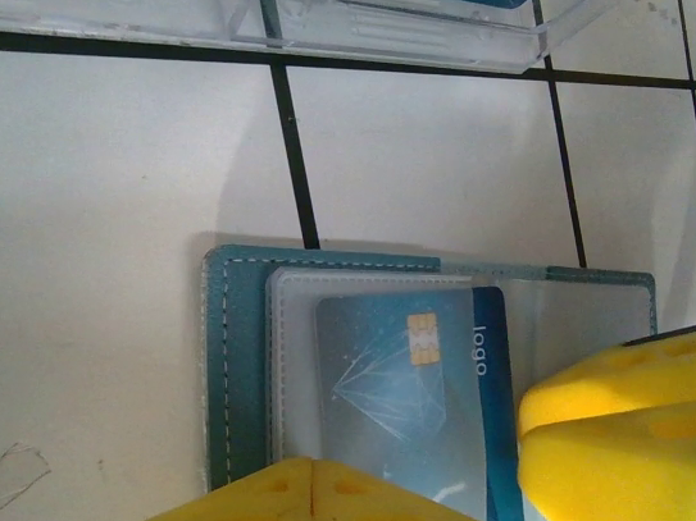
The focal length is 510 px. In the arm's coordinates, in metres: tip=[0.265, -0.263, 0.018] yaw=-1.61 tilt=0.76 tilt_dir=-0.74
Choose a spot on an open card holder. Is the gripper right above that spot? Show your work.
Open card holder: pixel (236, 378)
Going straight down, the gripper lands at: (280, 475)
Gap right in the picture: about -0.013 m
Gap up in the picture: about 0.021 m
Picture right, in the arm's axes = (cos(yaw), sin(yaw)) = (cos(-1.61), sin(-1.61)) = (-0.039, -0.999)
Picture up, in the arm's axes = (-sin(yaw), cos(yaw)) = (0.999, -0.039)
Move = gap right * picture right + gap up * picture up = -0.013 * (-0.039, -0.999) + 0.021 * (0.999, -0.039) = (0.021, 0.012) m
Goal = tip + move = (0.265, -0.263) + (0.021, 0.012) = (0.286, -0.251) m
Distance to move = sqrt(0.021^2 + 0.012^2) = 0.024 m
Lined up (within 0.02 m)? 0.024 >= 0.02, so no
